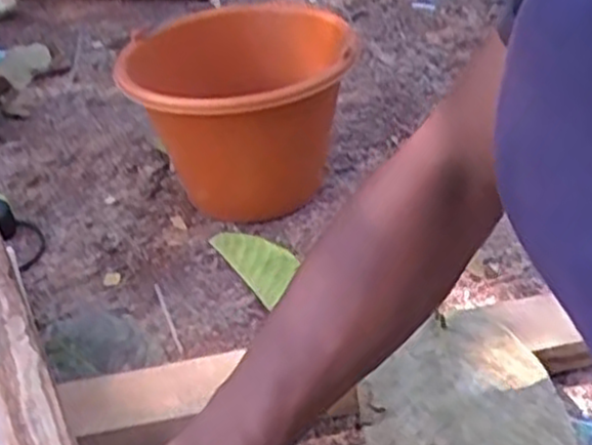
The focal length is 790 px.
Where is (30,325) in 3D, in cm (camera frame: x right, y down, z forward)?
(-21.0, 8.1, 62.2)

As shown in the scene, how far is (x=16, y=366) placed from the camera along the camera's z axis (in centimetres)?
58.4

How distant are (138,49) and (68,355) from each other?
1.063 feet

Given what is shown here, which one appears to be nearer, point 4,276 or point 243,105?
point 4,276

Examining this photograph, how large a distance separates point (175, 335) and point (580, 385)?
0.354 meters

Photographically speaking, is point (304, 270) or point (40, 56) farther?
point (40, 56)

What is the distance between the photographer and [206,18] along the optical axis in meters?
0.912

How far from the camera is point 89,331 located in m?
0.758

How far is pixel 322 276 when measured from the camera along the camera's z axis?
0.469 meters

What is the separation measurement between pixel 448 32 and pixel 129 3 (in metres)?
0.583

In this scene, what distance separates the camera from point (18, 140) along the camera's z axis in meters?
1.077

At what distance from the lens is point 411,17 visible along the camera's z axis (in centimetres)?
126.5

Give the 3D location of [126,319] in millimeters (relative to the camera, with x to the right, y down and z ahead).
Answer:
(-164, 94, 763)

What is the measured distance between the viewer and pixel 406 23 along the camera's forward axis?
49.42 inches

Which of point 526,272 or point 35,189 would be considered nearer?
point 526,272

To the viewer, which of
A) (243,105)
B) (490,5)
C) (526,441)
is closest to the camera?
(526,441)

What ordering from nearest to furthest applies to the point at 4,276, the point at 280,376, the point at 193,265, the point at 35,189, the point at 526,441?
the point at 280,376 → the point at 526,441 → the point at 4,276 → the point at 193,265 → the point at 35,189

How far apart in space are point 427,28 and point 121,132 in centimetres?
50.1

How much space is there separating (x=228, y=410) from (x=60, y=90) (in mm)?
856

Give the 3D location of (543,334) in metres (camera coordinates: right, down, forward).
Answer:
(0.196, 0.089, 0.635)

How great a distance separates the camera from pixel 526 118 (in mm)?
267

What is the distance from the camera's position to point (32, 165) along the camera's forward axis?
3.345 ft

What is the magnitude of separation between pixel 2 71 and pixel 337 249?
0.943 meters
